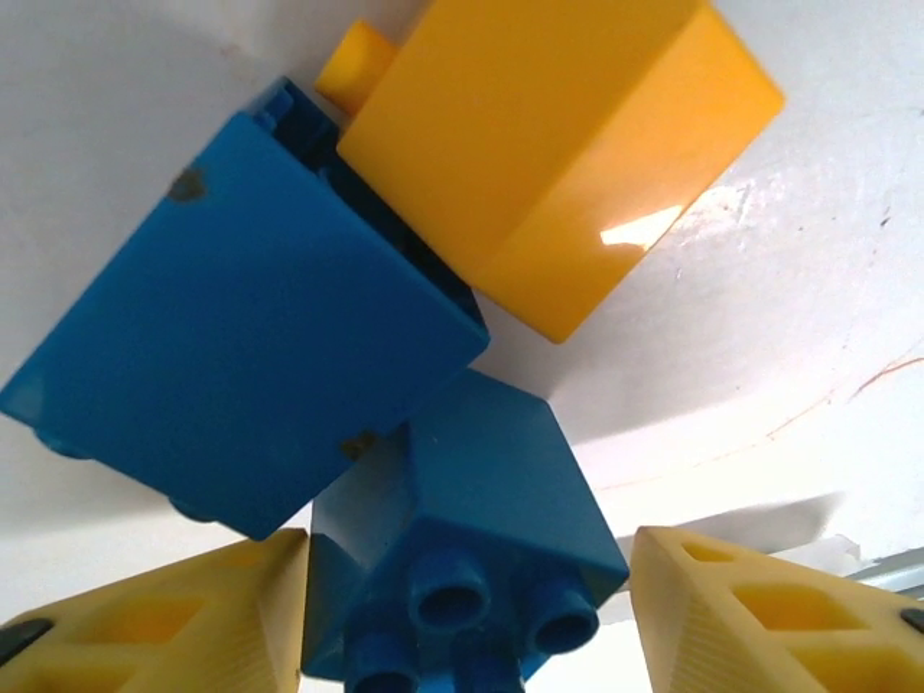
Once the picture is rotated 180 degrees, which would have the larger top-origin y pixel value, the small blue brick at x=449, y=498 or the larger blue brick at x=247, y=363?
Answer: the larger blue brick
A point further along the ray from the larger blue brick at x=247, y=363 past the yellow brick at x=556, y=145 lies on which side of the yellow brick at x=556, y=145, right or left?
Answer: right
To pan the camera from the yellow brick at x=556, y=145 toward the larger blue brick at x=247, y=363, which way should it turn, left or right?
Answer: left
